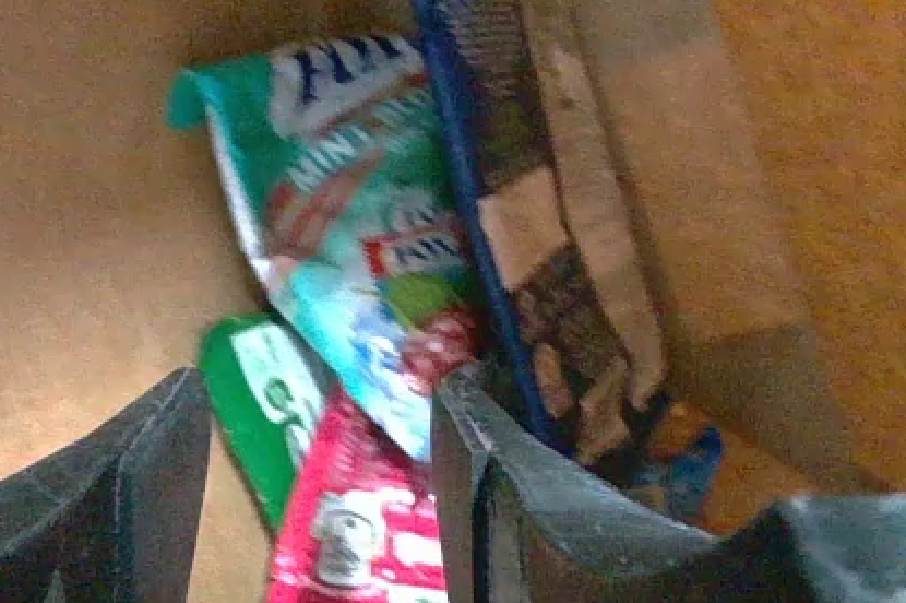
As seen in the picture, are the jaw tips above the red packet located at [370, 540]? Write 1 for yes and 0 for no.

1

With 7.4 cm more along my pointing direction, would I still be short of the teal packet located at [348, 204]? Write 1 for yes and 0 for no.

1

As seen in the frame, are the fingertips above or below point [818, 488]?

above

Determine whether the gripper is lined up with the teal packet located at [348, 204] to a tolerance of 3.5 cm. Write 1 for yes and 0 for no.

0

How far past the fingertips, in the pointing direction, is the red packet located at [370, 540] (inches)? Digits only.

0.7

